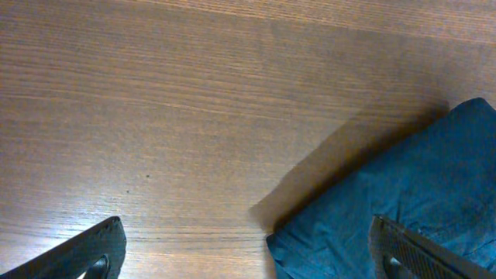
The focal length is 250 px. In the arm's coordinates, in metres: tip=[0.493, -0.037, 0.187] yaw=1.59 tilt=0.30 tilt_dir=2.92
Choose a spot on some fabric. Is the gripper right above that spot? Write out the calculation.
Fabric: at (426, 184)
Spot straight below the gripper: (236, 142)
Error right in the image: about 0.191 m
Error up in the image: about -0.036 m
Image right, in the arm's axes = (cos(yaw), sin(yaw)) = (cos(1.59), sin(1.59)) = (-0.019, 1.000)
Image up, in the arm's axes = (-sin(yaw), cos(yaw)) = (-1.000, -0.019)
Move = error right * image right + error up * image up = 0.191 * (-0.019, 1.000) + (-0.036) * (-1.000, -0.019) = (0.032, 0.192) m
Target = tip + move = (0.493, -0.037) + (0.032, 0.192) = (0.525, 0.155) m
Length of the move = sqrt(0.032^2 + 0.192^2) = 0.195 m
Lined up (within 0.02 m)? 0.195 >= 0.02, so no
